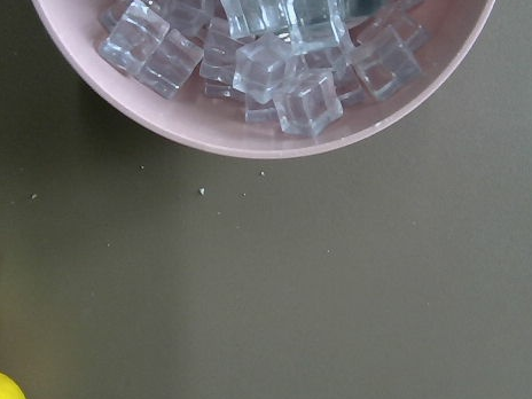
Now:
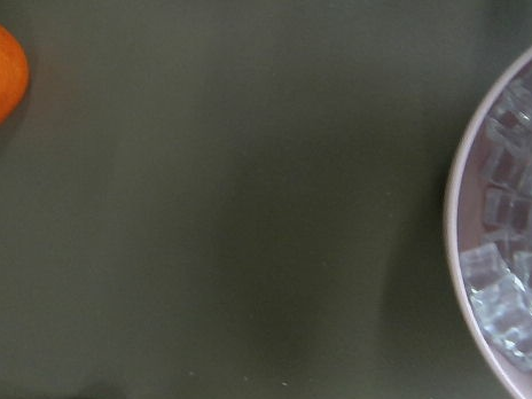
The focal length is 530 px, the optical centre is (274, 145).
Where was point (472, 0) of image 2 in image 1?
out of view
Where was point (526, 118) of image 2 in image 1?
out of view
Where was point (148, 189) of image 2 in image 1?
out of view
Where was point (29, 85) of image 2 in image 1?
out of view
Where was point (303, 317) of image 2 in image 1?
[6, 111]
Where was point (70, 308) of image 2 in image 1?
out of view
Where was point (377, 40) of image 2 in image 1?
out of view
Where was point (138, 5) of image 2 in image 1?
out of view
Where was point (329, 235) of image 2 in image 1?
[17, 24]
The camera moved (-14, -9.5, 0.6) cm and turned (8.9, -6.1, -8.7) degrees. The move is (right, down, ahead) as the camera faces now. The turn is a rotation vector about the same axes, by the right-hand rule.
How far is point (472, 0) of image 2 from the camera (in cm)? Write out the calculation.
Match in image 1: out of view, so can't triangulate
Depth by eye ≈ 32.6 cm
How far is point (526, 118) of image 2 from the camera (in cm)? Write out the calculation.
Match in image 1: out of view, so can't triangulate
Depth by eye ≈ 26.6 cm
